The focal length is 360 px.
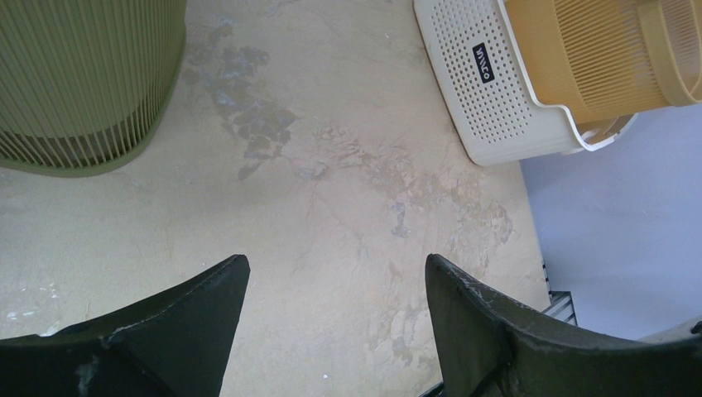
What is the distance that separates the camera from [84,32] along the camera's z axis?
16.6 cm

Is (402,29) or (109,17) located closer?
(109,17)

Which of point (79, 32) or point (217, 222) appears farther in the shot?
point (217, 222)

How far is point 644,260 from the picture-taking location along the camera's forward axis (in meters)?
0.656

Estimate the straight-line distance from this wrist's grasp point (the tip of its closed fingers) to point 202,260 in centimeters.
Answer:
29.6

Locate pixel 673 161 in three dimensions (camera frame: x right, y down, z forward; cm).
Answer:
(53.5, -6.8, 59.4)

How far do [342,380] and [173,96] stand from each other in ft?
1.330

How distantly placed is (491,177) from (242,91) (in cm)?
47.9

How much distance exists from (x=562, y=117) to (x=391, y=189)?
255 mm

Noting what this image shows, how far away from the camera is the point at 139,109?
298 millimetres

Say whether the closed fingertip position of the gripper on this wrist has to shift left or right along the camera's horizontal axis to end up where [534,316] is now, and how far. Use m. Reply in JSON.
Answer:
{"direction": "right", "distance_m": 0.050}

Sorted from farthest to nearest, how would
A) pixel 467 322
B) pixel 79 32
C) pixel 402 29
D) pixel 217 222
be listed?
1. pixel 402 29
2. pixel 217 222
3. pixel 79 32
4. pixel 467 322

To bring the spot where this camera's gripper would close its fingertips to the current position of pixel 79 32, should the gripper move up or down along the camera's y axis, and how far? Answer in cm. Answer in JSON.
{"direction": "up", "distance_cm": 10.3}

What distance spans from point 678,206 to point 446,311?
0.713m

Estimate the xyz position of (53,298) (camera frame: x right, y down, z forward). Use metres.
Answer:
(-0.276, 0.088, 0.321)

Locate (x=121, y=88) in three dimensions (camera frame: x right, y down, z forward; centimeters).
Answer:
(-15.5, -7.5, 23.3)

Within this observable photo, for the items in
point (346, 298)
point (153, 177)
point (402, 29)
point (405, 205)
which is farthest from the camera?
point (402, 29)

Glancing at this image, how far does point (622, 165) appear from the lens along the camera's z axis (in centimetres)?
65.1

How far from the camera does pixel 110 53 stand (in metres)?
0.193

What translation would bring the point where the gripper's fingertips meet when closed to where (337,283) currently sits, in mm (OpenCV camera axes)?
(-18, 85, 331)

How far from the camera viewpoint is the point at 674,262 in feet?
2.037

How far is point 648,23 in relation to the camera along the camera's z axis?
1.293 ft

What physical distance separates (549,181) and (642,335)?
34.3 centimetres

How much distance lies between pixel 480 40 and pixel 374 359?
488 millimetres

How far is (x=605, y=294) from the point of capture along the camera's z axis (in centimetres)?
72.1

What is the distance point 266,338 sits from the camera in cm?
42.0

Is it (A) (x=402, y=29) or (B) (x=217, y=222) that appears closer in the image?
(B) (x=217, y=222)
